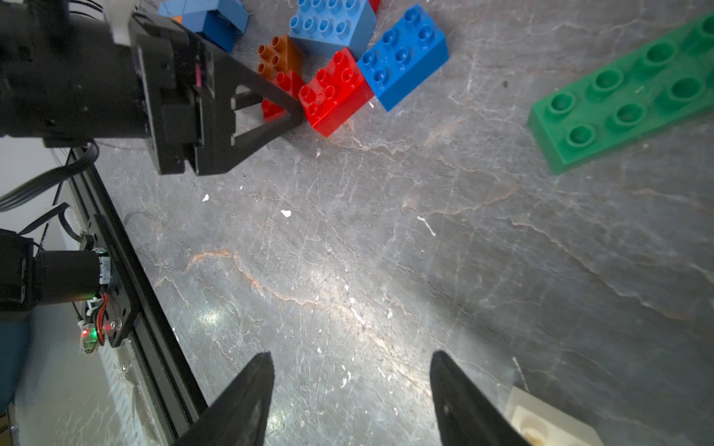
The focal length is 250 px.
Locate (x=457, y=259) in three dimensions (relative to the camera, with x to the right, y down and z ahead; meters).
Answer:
(0.063, 0.020, 0.145)

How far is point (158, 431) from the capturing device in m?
0.26

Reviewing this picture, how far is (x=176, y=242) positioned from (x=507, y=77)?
0.34 meters

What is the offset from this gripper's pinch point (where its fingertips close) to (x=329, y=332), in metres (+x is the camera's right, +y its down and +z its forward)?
(-0.015, 0.024, 0.086)

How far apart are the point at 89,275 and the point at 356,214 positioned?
378 millimetres

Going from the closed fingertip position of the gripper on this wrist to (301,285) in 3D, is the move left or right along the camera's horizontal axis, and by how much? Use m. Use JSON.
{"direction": "left", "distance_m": 0.039}

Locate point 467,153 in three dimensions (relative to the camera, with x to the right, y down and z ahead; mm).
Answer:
(70, -38, 148)

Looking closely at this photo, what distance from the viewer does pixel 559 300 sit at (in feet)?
0.40

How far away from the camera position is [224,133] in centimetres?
15.2

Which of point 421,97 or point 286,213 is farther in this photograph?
point 286,213

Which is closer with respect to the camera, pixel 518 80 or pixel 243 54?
pixel 518 80

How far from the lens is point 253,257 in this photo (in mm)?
226

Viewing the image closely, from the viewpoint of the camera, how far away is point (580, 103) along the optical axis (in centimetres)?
10.9

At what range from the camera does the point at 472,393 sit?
7.2cm

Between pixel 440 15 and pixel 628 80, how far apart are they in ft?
0.36

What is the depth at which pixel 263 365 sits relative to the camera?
0.283 ft

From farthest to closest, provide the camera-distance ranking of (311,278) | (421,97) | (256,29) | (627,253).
(256,29)
(311,278)
(421,97)
(627,253)

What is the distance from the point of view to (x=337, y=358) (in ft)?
0.58

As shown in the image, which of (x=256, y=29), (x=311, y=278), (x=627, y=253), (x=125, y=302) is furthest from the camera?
(x=125, y=302)

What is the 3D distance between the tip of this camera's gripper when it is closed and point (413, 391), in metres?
0.08

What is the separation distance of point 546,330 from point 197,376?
294 mm

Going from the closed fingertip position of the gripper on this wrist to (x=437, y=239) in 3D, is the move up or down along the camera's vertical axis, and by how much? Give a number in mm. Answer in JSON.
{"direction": "up", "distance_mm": 41}

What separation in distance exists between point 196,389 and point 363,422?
0.19 metres

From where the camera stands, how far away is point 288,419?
0.19 m

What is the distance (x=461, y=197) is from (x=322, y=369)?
0.478ft

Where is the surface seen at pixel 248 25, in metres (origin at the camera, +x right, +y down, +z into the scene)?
(-0.106, -0.192, 0.261)

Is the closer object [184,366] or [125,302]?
[184,366]
